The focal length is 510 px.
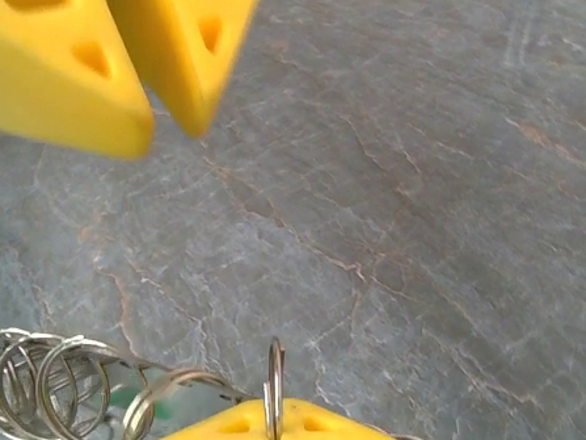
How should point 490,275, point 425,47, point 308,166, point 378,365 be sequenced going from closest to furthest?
point 378,365 → point 490,275 → point 308,166 → point 425,47

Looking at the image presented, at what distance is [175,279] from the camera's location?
0.295 meters

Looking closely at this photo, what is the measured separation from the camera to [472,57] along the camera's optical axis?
0.425m

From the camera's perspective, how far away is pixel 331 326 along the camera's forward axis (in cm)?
26.0

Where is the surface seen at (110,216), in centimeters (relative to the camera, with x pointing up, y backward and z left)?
(0.3, -34.0, 12.2)

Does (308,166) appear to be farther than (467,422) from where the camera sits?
Yes

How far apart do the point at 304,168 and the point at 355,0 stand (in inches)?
10.48

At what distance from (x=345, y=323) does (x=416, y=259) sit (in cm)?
5.7

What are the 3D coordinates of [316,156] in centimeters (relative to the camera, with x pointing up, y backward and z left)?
(4.3, -35.7, -1.6)

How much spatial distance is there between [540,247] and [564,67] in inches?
7.58

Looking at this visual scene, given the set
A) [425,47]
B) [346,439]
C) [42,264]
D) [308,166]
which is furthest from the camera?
[425,47]

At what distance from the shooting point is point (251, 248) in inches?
11.96

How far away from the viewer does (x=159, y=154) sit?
383mm

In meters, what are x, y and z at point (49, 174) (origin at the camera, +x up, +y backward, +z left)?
(0.035, -0.382, 0.184)

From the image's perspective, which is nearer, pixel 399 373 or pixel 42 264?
pixel 399 373

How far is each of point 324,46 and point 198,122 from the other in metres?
0.398

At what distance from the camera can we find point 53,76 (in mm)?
80

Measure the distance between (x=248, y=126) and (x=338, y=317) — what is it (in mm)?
187

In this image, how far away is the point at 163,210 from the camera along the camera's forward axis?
33.7 centimetres

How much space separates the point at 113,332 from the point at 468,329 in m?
0.184

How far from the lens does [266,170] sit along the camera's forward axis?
0.355m

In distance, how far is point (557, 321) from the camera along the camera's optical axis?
0.810ft

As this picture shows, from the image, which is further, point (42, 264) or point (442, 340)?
point (42, 264)
